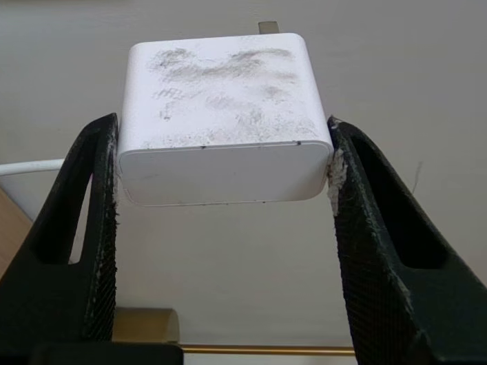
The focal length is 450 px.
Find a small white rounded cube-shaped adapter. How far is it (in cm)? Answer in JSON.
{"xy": [224, 136], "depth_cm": 11.8}
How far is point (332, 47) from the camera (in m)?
0.242
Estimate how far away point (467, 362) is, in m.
0.067
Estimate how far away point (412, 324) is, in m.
0.075
